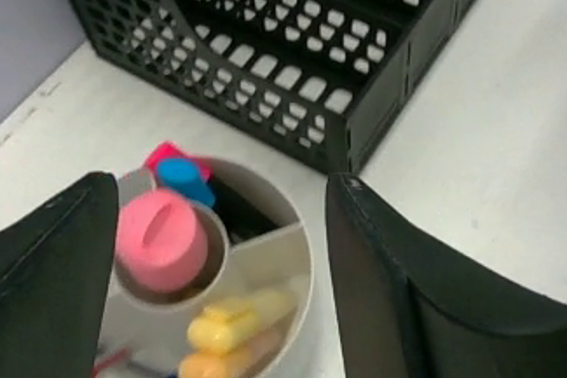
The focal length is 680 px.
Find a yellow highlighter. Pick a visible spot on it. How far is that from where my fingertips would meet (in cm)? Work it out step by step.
Where the fingertips would meet: at (218, 186), depth ≈ 14.9 cm
Yellow highlighter: at (227, 321), depth ≈ 31.7 cm
Ahead = object depth − fingertip depth = 31.7 − 14.9 = 16.8 cm
Right of the fingertips ≈ -0.3 cm
Down from the fingertips ≈ 8.1 cm
Total distance = √(ahead² + right² + down²) = √(16.8² + (-0.3)² + 8.1²) = 18.7 cm
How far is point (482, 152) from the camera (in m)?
0.494
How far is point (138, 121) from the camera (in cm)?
55.3
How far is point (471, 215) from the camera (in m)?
0.467
